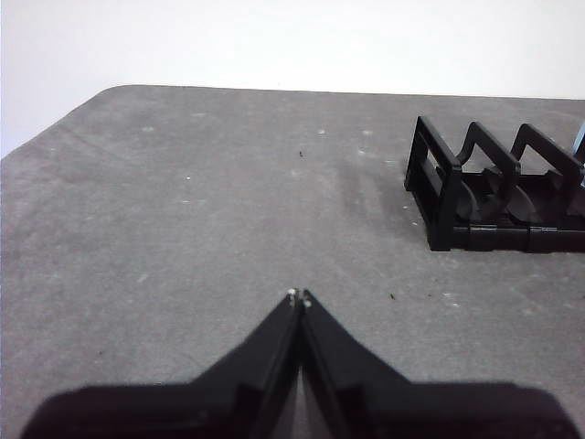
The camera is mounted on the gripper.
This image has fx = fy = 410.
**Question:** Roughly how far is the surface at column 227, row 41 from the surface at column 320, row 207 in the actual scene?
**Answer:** approximately 0.447 m

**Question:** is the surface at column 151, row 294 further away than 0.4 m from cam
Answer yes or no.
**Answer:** no

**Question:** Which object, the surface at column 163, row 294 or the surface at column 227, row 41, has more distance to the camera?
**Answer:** the surface at column 227, row 41

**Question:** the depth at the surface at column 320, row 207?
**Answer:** approximately 0.414 m

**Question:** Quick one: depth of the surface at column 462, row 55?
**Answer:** approximately 0.727 m

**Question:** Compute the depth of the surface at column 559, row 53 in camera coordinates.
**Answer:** approximately 0.723 m

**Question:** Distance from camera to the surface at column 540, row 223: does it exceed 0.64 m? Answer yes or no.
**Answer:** no

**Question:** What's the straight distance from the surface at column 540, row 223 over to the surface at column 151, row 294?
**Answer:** approximately 0.324 m

